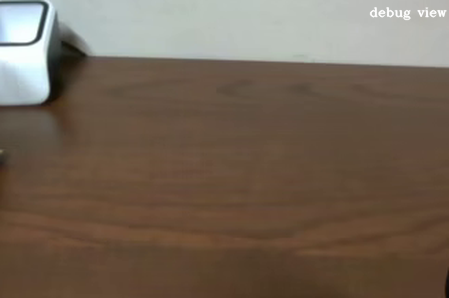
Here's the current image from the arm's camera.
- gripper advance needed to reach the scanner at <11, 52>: 38 centimetres
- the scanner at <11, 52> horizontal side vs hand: left
